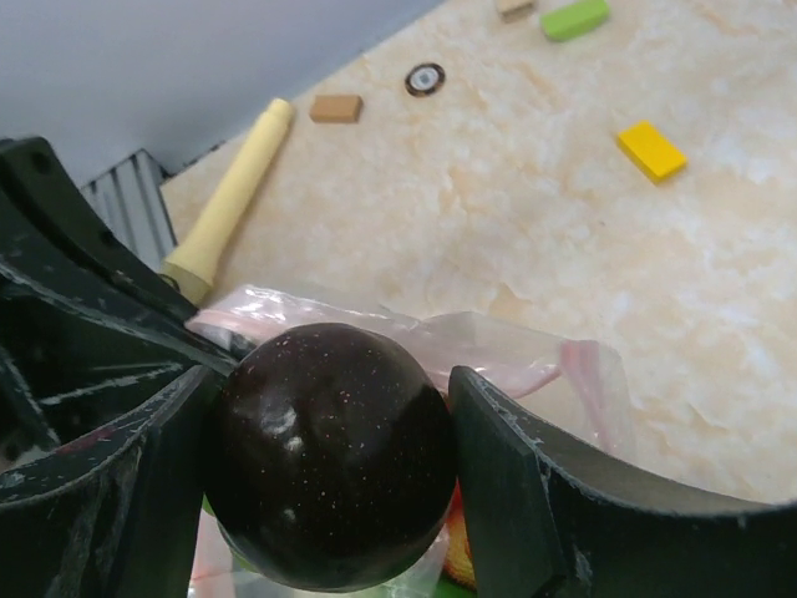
Prompt: The yellow block near (645, 146) stays put; if you carried the dark purple round fruit near (329, 470) there, would you move it right or left across the image?
Response: Right.

Prompt: After the gripper moves 4 in in its pointing direction, are the fingertips short of the point level with the yellow block near (645, 146)?
Response: Yes.

Prompt: Which direction on screen, down or up, brings the dark purple round fruit near (329, 470) to the yellow block near (645, 146)?
Response: Up.

Prompt: The yellow block near (645, 146) doesn't move, so does the dark purple round fruit near (329, 470) have to travel farther from the camera or closer to the camera to get to it?
Response: Farther.

